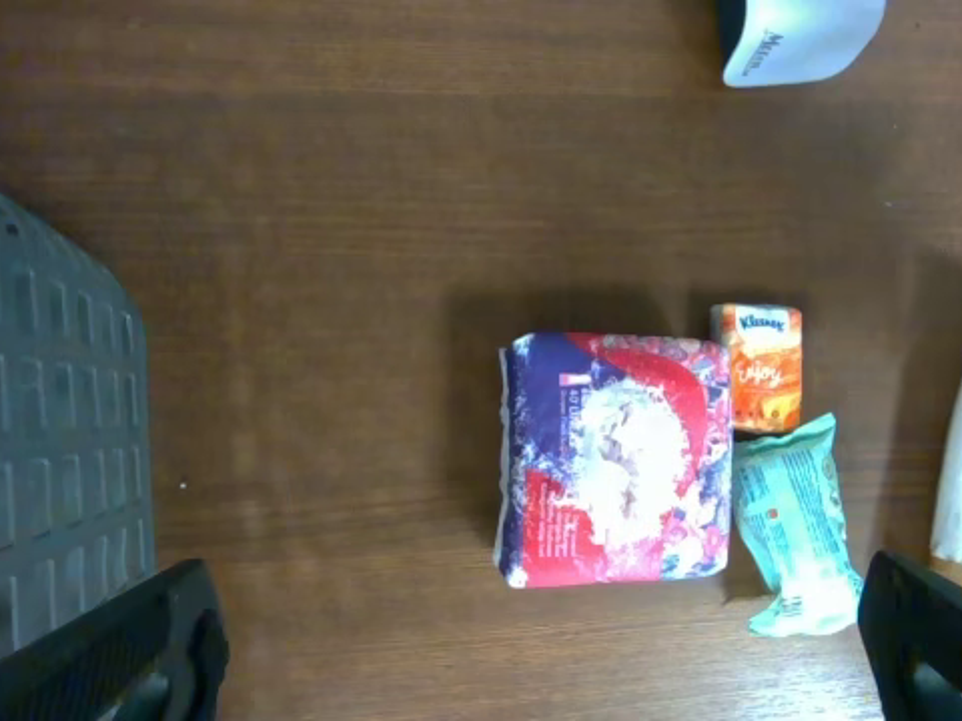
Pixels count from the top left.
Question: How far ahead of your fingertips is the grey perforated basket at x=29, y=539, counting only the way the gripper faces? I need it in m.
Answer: 0.110 m

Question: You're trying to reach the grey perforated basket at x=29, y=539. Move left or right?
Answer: Left

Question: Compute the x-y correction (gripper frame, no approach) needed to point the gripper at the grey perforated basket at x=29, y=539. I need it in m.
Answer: Left by 0.187 m, down by 0.088 m

